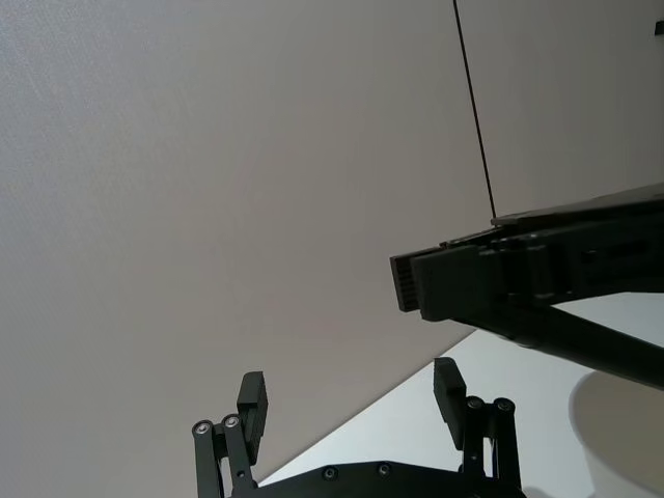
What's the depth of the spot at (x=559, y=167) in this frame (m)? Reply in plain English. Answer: Measured from the camera, the spot at (x=559, y=167) is 0.529 meters away.
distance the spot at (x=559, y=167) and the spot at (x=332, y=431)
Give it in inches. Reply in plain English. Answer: The estimated distance from the spot at (x=332, y=431) to the spot at (x=559, y=167) is 16.9 inches.
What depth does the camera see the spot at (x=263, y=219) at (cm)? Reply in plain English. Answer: The camera is separated from the spot at (x=263, y=219) by 33.6 centimeters.
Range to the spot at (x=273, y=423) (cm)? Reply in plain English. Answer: From where the picture was taken, the spot at (x=273, y=423) is about 36.0 centimeters away.
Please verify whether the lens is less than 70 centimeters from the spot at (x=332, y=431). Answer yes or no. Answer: yes
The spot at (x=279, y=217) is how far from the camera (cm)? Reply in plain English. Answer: Along the camera's viewing axis, the spot at (x=279, y=217) is 34.3 centimeters out.
